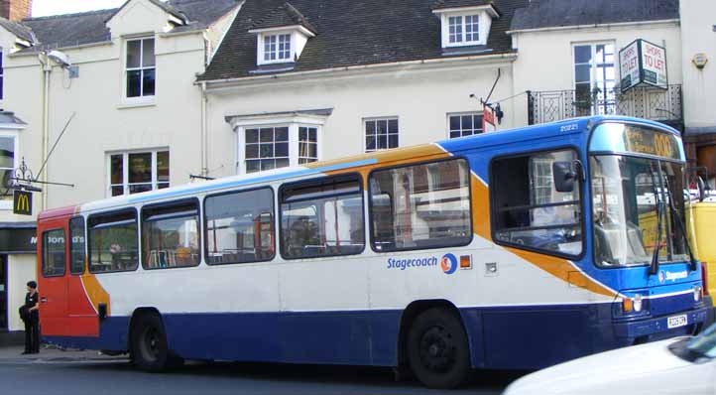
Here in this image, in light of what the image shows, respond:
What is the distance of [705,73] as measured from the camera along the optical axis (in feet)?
60.7

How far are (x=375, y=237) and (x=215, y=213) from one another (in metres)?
3.13

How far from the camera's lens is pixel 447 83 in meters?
20.2

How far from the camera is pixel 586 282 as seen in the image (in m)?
8.62

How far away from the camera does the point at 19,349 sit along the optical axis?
69.4 ft

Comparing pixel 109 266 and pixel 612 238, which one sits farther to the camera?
pixel 109 266

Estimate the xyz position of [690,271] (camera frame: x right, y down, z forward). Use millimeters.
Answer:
(3862, 858, 9539)

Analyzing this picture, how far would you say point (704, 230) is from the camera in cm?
1405

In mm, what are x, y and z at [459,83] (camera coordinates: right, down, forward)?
(2489, -2781, 20125)

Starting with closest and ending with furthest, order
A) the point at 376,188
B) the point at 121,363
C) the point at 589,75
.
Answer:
the point at 376,188
the point at 121,363
the point at 589,75

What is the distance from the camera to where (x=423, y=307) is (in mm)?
10164

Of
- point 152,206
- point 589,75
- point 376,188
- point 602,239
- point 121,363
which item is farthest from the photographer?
point 589,75

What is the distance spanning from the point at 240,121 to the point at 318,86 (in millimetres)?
2260

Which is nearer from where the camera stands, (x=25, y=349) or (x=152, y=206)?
(x=152, y=206)

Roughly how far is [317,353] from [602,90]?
1109 centimetres

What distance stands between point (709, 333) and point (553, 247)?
3.51 metres

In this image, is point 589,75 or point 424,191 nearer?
point 424,191

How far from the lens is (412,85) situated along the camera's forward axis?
20.5m

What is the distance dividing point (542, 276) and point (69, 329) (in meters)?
9.68

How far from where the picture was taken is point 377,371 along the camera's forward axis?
12.5 metres

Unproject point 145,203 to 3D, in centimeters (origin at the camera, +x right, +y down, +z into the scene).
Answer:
(-356, 11, 1375)

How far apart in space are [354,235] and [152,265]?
4.45 meters

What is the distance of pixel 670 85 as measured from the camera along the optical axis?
18.7 m
